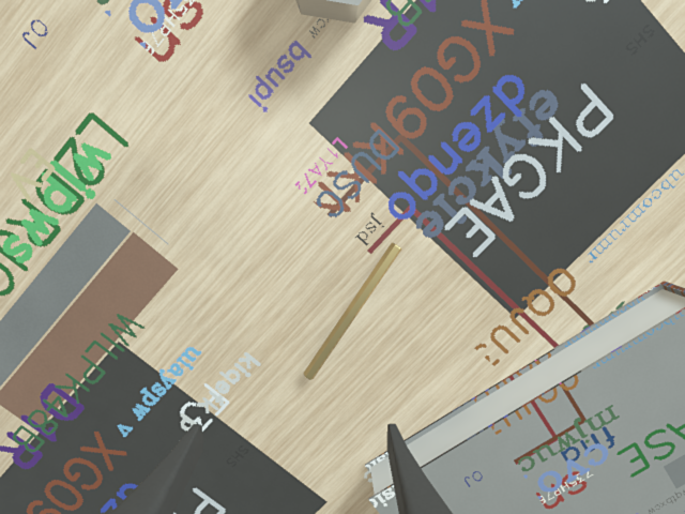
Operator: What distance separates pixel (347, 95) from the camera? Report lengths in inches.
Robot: I'd estimate 6.1 inches.
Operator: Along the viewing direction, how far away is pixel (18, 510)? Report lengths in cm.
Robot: Estimated at 18.3 centimeters.
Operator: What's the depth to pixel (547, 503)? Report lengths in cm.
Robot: I'd say 16.7 centimeters.
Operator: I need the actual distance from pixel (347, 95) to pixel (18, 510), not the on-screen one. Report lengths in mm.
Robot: Somewhere around 214 millimeters.
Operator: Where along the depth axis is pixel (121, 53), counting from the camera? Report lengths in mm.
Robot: Looks like 149 millimeters.
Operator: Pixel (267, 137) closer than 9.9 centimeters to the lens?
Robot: no
